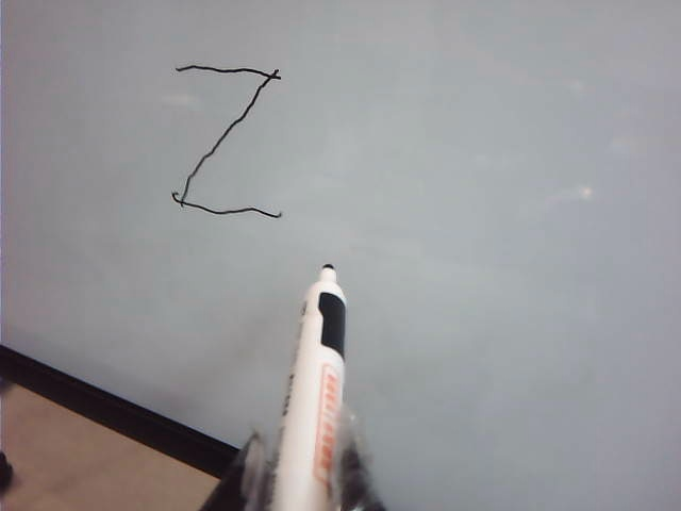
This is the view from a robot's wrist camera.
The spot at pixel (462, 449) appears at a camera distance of 39 cm.
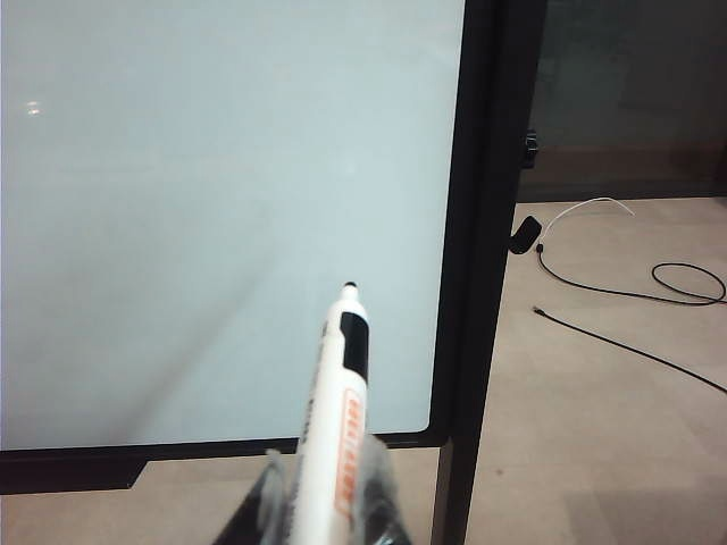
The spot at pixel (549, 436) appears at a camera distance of 123 cm.
